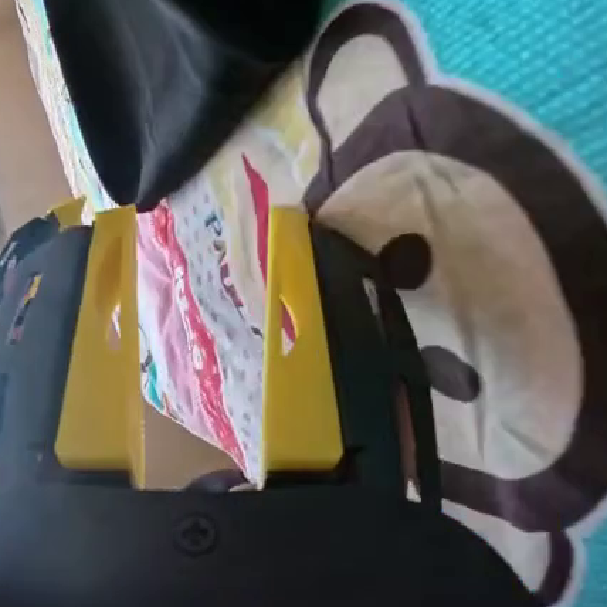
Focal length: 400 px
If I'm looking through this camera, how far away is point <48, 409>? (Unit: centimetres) It's 6.1 cm away.
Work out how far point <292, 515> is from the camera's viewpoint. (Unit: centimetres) It's 5.5 cm away.
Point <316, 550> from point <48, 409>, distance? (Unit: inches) Just about 2.0 in.
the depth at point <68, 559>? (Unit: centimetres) Estimated at 4.2 cm.
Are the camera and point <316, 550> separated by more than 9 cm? No.
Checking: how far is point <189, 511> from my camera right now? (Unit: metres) Roughly 0.052 m from the viewpoint.
